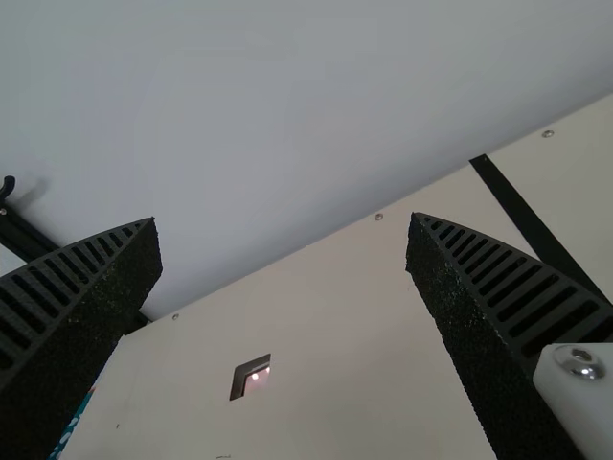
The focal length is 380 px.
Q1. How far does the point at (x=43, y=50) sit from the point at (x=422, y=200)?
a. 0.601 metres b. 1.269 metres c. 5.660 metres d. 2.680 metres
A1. a

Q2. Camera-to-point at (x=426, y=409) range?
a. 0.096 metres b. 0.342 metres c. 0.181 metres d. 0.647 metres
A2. b

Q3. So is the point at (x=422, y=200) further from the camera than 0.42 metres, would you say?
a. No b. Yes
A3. b

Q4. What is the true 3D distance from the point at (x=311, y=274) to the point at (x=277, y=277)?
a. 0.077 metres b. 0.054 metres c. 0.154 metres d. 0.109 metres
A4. a

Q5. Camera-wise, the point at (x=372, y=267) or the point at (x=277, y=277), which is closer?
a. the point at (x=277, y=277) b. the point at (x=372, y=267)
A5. b

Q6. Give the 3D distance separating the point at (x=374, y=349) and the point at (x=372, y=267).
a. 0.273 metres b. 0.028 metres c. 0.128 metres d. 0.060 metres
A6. c

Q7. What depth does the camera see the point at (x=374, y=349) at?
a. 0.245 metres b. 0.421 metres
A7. b

